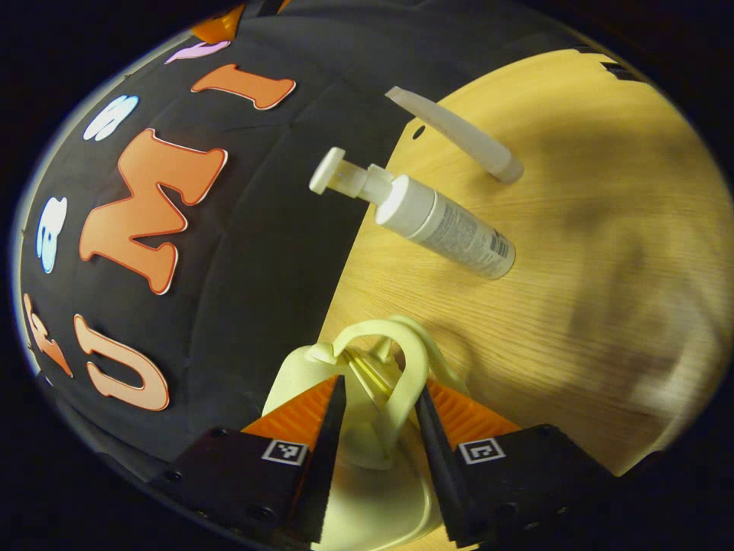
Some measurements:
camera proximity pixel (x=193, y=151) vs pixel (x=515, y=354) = pixel (x=515, y=354)
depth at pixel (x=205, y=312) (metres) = 0.478
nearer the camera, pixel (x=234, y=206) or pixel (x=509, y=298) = pixel (x=509, y=298)
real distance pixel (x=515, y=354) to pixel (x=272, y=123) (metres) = 0.722
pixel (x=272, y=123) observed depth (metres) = 0.492
